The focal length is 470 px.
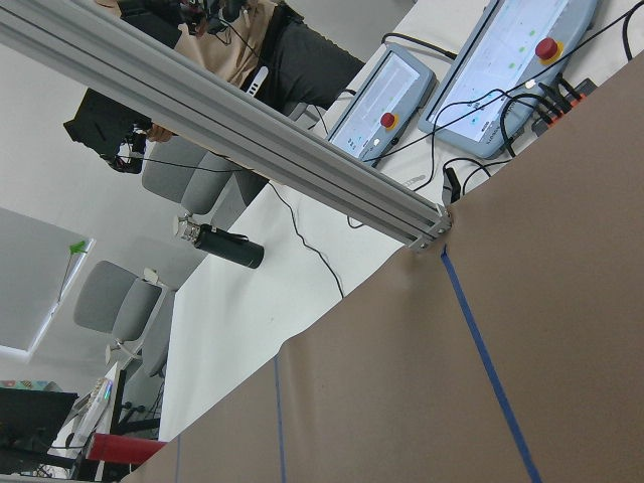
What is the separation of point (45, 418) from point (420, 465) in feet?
6.22

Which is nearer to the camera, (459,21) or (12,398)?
(459,21)

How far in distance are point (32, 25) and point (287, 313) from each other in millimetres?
804

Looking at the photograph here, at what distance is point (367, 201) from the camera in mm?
561

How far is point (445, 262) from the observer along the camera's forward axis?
604mm

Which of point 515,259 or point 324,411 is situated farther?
point 324,411

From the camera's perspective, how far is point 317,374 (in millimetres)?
735

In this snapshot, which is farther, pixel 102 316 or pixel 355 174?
pixel 102 316

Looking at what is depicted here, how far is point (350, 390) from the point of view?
0.66m

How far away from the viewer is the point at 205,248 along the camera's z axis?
3.966 feet

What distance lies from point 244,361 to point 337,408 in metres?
0.54

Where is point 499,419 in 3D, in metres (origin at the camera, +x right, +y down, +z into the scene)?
(0.179, 0.182, 0.473)

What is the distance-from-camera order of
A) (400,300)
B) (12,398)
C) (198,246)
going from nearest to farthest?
(400,300)
(198,246)
(12,398)

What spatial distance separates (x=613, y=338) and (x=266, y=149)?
14.74 inches

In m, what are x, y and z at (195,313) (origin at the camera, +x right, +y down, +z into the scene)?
(-0.423, 0.244, 1.544)

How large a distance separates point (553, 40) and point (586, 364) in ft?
1.55

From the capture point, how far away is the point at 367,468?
0.59m

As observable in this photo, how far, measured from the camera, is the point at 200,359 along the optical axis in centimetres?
137.3

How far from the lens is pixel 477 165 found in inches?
29.78

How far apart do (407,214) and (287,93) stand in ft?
3.44

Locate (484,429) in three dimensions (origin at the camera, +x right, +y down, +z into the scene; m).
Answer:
(0.167, 0.196, 0.482)

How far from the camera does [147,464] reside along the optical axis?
115.5 centimetres

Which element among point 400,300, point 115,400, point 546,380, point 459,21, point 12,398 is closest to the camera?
point 546,380
